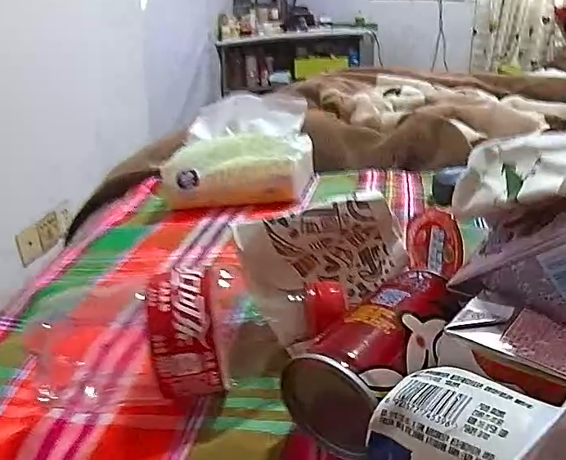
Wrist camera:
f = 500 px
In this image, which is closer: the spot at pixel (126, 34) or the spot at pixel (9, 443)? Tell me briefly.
It's the spot at pixel (9, 443).
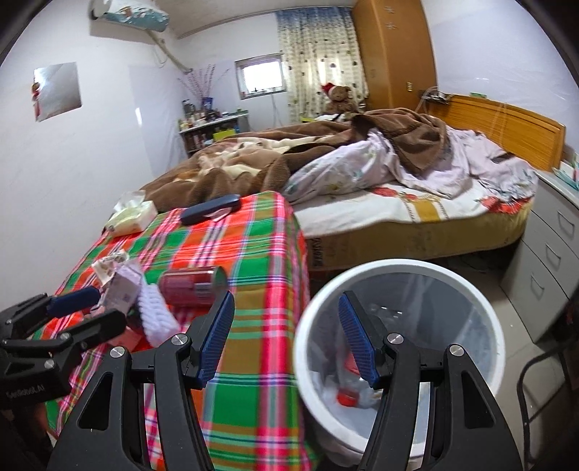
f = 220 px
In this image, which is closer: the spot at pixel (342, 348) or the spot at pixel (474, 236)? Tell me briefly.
It's the spot at pixel (342, 348).
